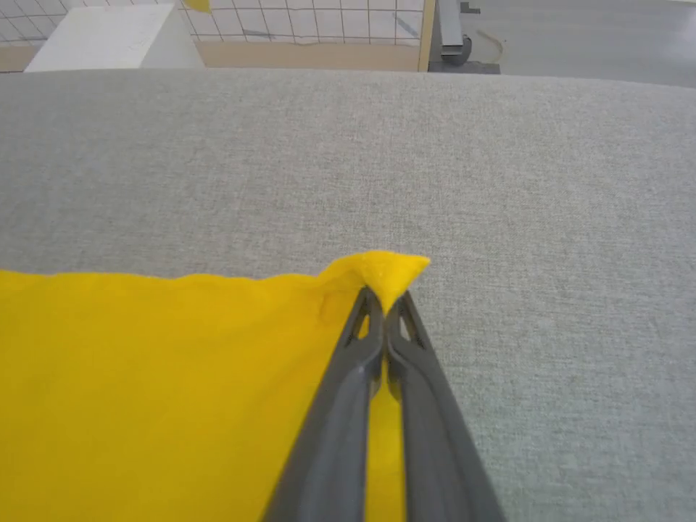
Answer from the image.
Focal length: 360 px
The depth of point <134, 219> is 18.0 cm.
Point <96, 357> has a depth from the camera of 14.3 cm.
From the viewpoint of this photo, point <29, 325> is 15.2 cm away.
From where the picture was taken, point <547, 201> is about 17.2 cm away.
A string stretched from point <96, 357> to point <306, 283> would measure 8.6 cm.
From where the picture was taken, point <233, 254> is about 16.7 cm away.
